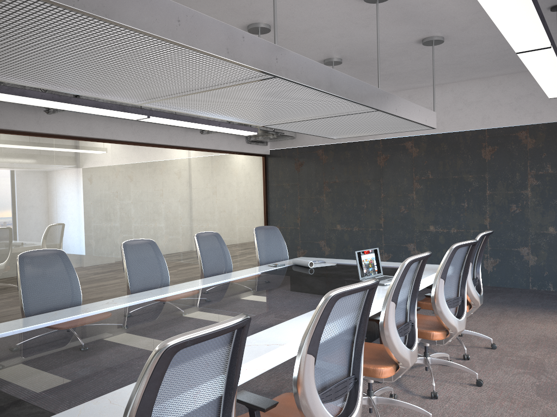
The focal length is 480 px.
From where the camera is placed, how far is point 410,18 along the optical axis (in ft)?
16.4

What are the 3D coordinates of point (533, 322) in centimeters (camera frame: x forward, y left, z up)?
(557, -295, -132)

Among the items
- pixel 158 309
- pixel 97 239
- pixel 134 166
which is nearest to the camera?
pixel 158 309

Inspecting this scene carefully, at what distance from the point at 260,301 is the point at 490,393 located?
187cm

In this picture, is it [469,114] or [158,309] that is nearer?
[158,309]

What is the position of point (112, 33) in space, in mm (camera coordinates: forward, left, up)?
(2239, 771, 814)

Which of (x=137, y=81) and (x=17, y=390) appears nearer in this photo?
(x=17, y=390)

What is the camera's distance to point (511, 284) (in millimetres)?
7608

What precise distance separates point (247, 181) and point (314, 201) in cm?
142

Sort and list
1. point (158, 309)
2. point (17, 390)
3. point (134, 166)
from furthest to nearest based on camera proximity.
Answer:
point (134, 166)
point (158, 309)
point (17, 390)

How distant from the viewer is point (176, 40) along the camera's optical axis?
2.33 meters

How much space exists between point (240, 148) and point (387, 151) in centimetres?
280

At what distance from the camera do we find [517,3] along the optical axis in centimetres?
237

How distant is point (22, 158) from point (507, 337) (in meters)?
6.02

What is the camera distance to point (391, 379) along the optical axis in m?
3.08

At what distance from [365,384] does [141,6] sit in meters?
3.19

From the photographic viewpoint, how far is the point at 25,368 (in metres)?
2.30

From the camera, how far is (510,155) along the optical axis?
7552mm

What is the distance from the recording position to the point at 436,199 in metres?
8.23

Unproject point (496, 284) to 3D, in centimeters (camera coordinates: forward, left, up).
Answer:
(773, -349, -122)

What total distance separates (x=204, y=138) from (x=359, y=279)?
4985 mm

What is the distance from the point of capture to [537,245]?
7378 millimetres
